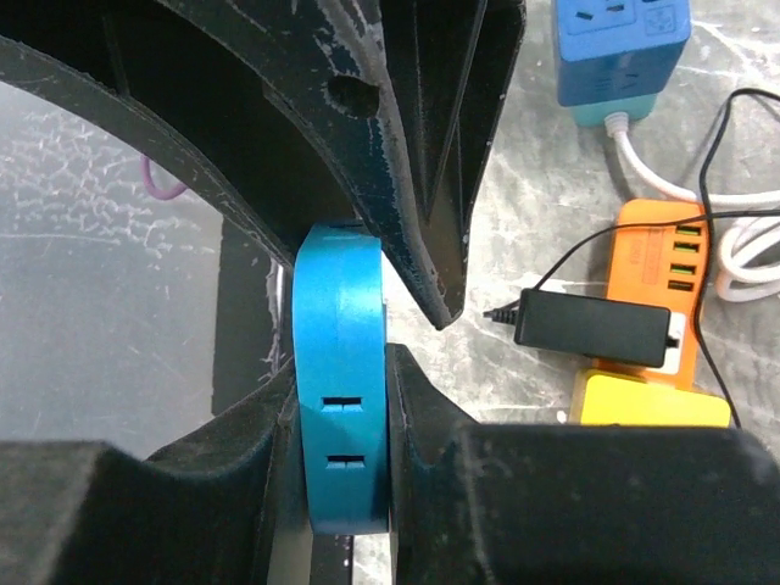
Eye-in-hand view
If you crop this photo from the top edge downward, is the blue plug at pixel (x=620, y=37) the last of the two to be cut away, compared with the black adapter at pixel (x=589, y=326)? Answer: no
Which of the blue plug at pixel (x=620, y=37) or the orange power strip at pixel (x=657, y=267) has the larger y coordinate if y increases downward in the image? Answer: the orange power strip
